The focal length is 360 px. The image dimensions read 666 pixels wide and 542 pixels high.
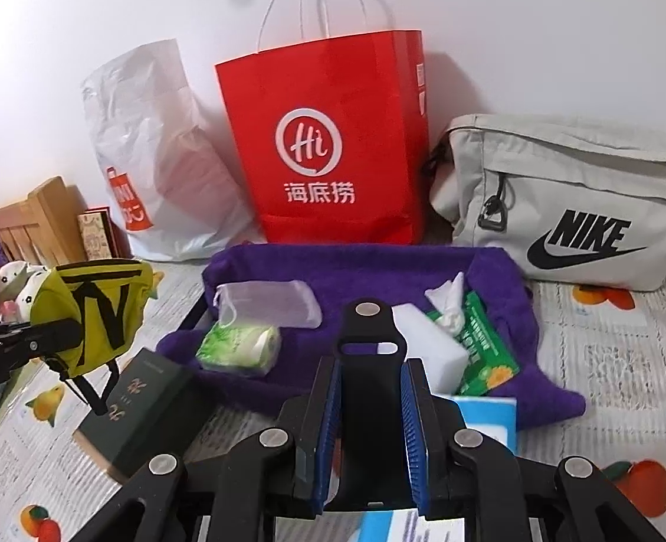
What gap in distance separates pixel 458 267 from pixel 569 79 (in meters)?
0.297

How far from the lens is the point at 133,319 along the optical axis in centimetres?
24.5

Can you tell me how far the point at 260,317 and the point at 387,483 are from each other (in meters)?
0.292

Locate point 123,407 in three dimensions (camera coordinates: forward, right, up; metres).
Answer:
(0.261, -0.184, -0.115)

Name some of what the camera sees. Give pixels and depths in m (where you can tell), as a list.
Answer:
- green tissue pack (481, 353): 0.285 m
- clear mesh pouch (269, 306)
- green-white roll (239, 347): 0.341 m

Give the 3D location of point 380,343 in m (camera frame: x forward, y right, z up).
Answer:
(0.132, 0.017, -0.027)

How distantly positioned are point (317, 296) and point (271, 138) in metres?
0.201

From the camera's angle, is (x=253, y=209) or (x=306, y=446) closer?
(x=306, y=446)

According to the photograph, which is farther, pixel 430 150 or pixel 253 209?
pixel 253 209

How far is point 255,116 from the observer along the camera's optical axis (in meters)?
0.412

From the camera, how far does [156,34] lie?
0.497 m

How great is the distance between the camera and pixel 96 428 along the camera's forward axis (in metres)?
0.245

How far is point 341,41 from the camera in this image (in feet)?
1.058

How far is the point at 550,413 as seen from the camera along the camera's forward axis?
0.731 feet

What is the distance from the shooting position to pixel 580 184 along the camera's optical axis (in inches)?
12.02

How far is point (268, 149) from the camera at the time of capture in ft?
1.427

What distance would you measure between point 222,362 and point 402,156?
28.2cm

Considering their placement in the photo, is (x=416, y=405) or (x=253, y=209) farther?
(x=253, y=209)
